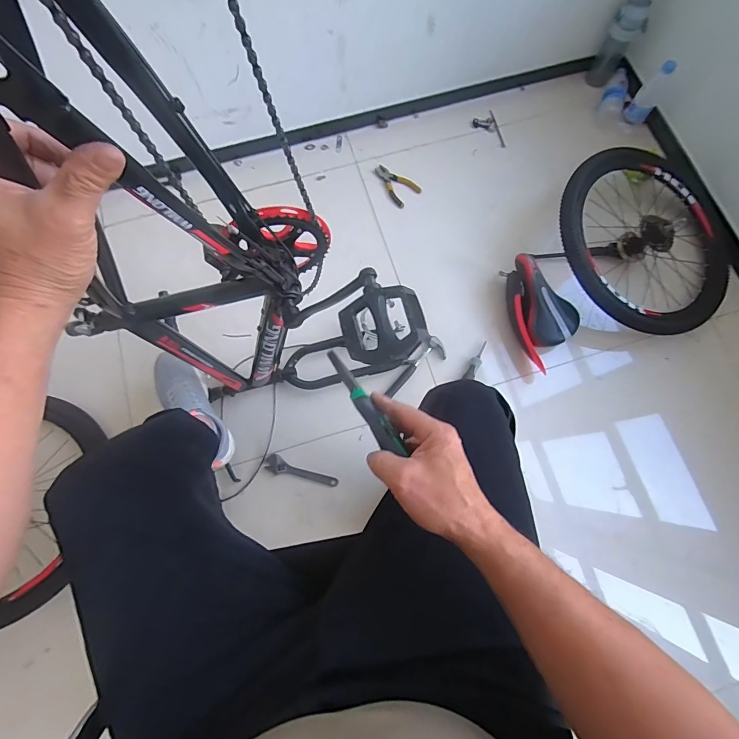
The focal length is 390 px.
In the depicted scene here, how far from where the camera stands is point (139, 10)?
777 millimetres

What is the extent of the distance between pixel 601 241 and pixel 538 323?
33.0 cm

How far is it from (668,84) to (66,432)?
6.239 ft

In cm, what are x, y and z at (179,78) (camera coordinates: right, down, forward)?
(-46.0, -70.4, 93.2)

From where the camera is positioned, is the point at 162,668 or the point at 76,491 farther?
the point at 76,491

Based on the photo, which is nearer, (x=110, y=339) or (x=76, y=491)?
(x=76, y=491)

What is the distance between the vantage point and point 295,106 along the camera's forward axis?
1.08 meters

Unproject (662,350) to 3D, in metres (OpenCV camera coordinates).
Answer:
(0.796, -0.053, 1.047)

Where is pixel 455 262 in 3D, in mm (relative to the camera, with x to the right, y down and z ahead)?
(255, -319, 1148)

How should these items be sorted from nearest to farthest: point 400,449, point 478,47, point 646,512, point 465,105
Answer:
1. point 400,449
2. point 478,47
3. point 465,105
4. point 646,512

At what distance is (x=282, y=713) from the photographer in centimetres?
33.7

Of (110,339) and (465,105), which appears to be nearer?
(110,339)

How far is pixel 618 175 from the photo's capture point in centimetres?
105.6

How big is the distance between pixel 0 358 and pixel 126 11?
0.89m

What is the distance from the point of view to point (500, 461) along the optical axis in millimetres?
512

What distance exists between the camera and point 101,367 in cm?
104.0

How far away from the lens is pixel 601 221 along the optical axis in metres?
1.07

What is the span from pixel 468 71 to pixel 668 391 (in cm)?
161.6

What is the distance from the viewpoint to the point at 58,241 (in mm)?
260

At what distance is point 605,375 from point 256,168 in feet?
7.21

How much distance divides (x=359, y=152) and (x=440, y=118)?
0.28m

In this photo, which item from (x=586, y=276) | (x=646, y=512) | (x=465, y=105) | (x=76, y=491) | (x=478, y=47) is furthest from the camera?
(x=646, y=512)

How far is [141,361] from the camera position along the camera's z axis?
1100 mm
